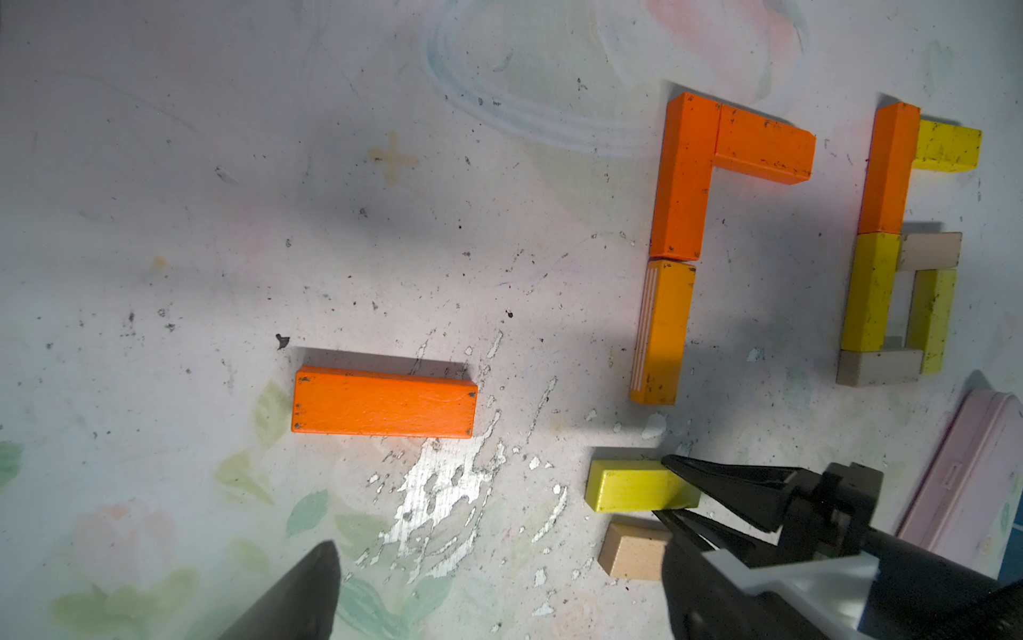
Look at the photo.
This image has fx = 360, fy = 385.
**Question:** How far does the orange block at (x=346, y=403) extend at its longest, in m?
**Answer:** About 0.087 meters.

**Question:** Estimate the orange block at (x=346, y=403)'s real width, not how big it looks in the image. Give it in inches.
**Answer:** Something like 1.2 inches.

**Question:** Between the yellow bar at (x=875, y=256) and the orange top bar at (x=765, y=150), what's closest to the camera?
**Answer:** That would be the orange top bar.

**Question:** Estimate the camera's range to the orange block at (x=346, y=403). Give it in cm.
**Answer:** Its depth is about 17.6 centimeters.

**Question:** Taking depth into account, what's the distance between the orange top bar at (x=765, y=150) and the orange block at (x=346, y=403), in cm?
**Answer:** Roughly 29.3 centimeters in a straight line.

